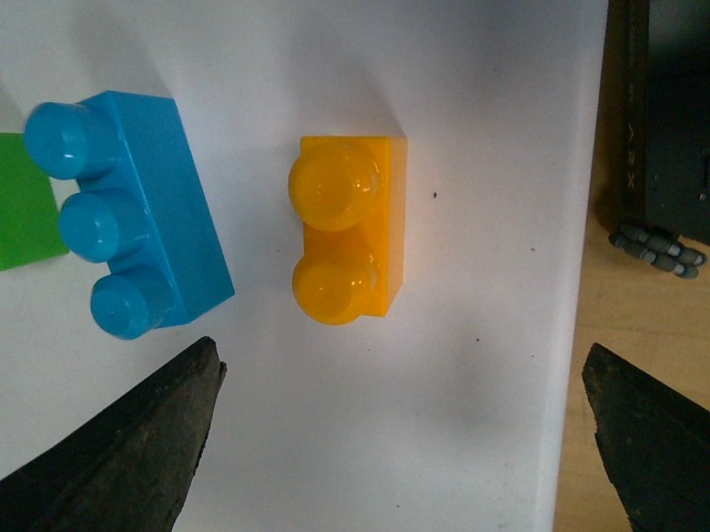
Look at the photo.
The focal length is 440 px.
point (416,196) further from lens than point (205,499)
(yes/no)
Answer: No
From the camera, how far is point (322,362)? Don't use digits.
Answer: Twenty-two centimetres
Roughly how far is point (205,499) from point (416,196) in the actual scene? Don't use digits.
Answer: Twenty-three centimetres
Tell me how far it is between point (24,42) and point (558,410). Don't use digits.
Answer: Thirty centimetres
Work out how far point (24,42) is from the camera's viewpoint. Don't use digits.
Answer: Twenty-one centimetres
